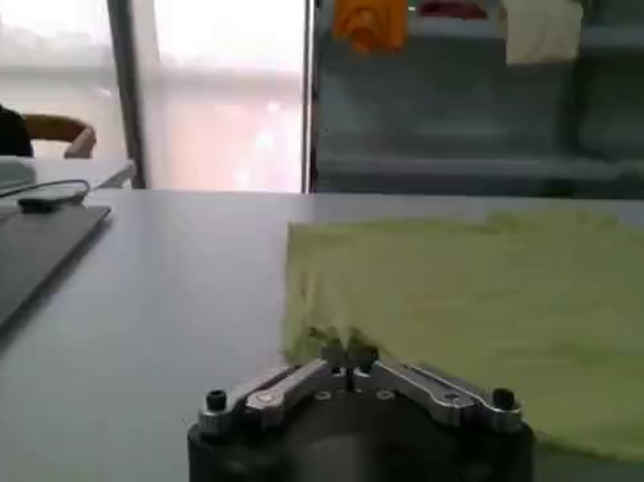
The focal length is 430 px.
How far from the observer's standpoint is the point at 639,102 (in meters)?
1.447

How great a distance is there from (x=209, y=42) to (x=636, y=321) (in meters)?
1.656

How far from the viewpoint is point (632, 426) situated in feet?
0.837

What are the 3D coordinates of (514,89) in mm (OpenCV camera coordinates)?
(679, -534, 1526)

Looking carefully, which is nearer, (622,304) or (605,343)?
(605,343)

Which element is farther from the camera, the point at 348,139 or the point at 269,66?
the point at 269,66

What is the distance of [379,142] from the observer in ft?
4.675

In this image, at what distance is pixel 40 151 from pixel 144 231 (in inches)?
60.37

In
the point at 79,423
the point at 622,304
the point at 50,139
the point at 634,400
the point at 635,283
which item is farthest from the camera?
the point at 50,139

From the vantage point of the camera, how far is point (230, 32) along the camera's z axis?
161.3cm

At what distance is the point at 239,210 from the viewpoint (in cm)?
59.6

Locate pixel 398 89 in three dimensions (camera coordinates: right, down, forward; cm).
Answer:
(26.3, -52.4, 150.3)

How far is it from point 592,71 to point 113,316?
1668 millimetres

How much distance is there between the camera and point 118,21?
158.5 cm

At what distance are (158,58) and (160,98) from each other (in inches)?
5.84

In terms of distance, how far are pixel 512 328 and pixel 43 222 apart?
50.3 cm

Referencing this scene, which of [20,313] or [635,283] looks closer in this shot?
[20,313]

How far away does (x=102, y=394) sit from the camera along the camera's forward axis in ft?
0.870

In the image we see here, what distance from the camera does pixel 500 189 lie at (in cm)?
163.2

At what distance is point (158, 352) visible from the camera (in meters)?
0.305

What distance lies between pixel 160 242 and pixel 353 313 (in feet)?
0.818

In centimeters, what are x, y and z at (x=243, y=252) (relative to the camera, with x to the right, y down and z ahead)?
(-8.6, 1.2, 47.2)

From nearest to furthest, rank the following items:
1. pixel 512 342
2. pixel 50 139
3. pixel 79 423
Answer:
pixel 79 423 < pixel 512 342 < pixel 50 139
